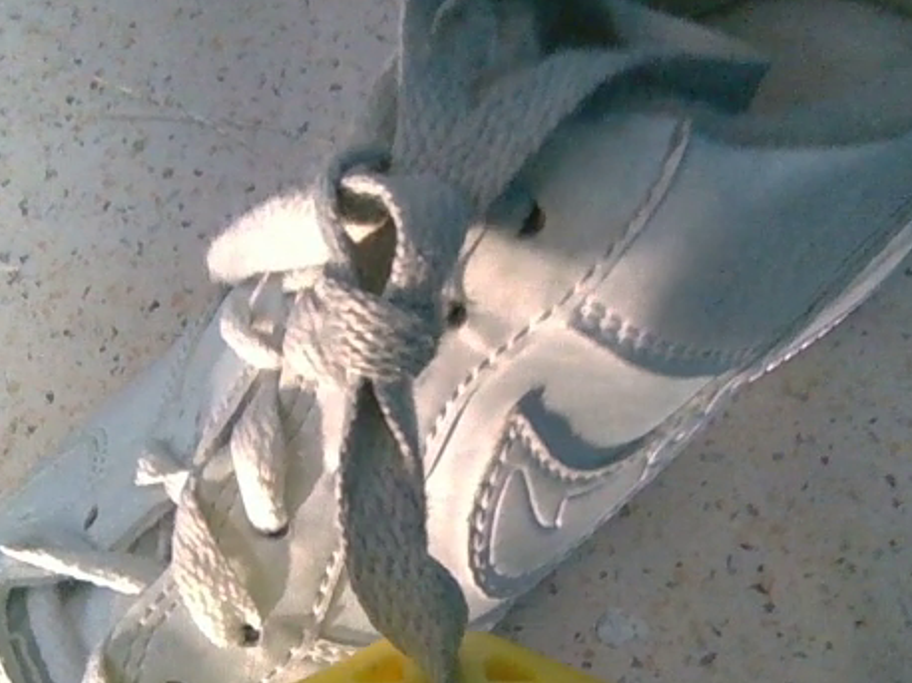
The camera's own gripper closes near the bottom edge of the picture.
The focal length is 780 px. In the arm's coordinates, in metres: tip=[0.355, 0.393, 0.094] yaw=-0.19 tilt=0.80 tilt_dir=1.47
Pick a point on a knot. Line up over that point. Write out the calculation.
Knot: pixel (361, 331)
Where the gripper would land: (482, 668)
Gap right in the picture ≈ -0.005 m
Gap up in the picture ≈ 0.032 m
Picture right, in the arm's axes = (cos(yaw), sin(yaw)) = (cos(-0.19), sin(-0.19)) = (0.982, -0.189)
Picture up, in the arm's axes = (-sin(yaw), cos(yaw)) = (0.189, 0.982)
Move = gap right × picture right + gap up × picture up = -0.005 × (0.982, -0.189) + 0.032 × (0.189, 0.982) = (0.001, 0.032) m
Goal = tip + move = (0.355, 0.393) + (0.001, 0.032) = (0.356, 0.425) m
Length of the move = √(0.001² + 0.032²) = 0.032 m
Lined up before moving (within 0.02 m)? 0.032 ≥ 0.02, so no
